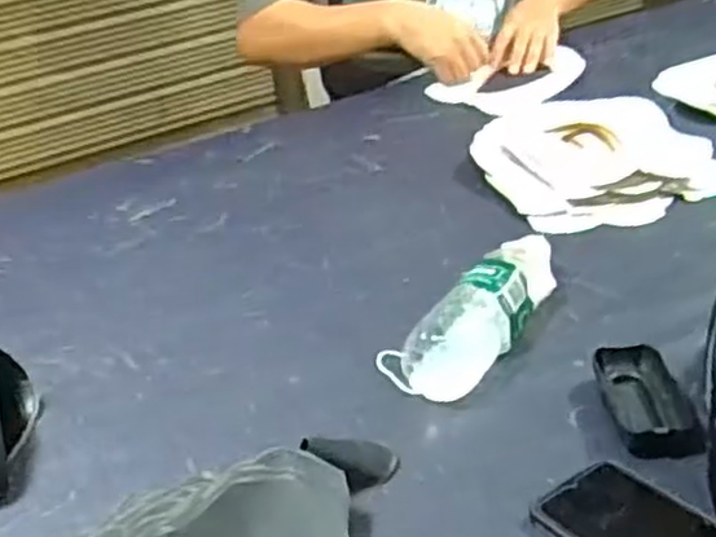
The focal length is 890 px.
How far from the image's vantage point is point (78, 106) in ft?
7.174

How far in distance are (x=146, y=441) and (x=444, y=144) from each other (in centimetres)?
58.3

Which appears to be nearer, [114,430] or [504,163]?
[114,430]

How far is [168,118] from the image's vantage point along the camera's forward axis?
223.6 cm

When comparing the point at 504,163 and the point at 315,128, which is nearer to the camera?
the point at 504,163

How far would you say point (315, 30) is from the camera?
1.332 m

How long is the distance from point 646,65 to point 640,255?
56.7 cm

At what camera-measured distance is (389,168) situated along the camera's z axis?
1.077 meters

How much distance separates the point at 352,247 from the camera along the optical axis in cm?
92.5

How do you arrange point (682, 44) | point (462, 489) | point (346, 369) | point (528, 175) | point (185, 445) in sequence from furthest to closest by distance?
1. point (682, 44)
2. point (528, 175)
3. point (346, 369)
4. point (185, 445)
5. point (462, 489)

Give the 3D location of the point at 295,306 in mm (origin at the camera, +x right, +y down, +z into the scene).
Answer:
(-58, 37, 845)

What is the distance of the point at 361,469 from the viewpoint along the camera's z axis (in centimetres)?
59.9

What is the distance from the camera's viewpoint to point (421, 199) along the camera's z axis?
39.22 inches

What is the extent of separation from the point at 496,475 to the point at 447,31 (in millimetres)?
814

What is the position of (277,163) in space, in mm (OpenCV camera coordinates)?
(-96, -124, 1115)

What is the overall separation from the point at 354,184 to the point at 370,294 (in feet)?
0.754

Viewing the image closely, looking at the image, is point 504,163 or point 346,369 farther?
point 504,163

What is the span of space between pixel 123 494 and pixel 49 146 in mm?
1694

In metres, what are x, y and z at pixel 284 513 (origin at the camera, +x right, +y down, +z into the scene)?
(-0.042, 0.142, 0.504)

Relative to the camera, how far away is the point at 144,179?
3.647 feet

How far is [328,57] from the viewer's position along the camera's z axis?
4.423 feet

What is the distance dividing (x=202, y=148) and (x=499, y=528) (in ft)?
2.472

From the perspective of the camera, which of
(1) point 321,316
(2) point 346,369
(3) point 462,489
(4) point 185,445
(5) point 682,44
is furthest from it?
(5) point 682,44
